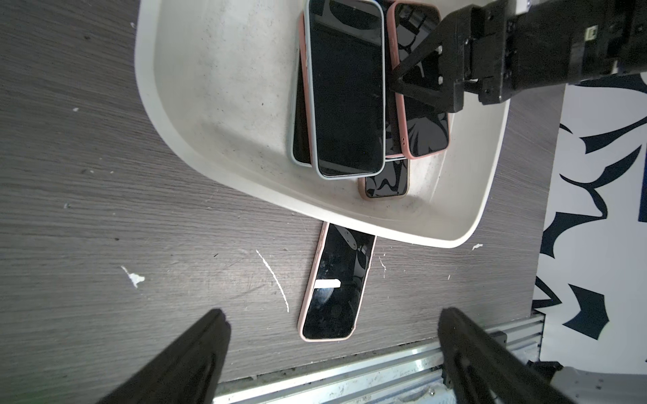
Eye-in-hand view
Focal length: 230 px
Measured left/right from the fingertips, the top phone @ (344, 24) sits 1.7 cm to the right.
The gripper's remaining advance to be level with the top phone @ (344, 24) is 19.1 cm.
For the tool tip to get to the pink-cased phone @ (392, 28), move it 6.4 cm to the right, 12.5 cm up and 20.5 cm forward.
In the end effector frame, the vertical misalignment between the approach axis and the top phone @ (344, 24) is 12.6 cm up.
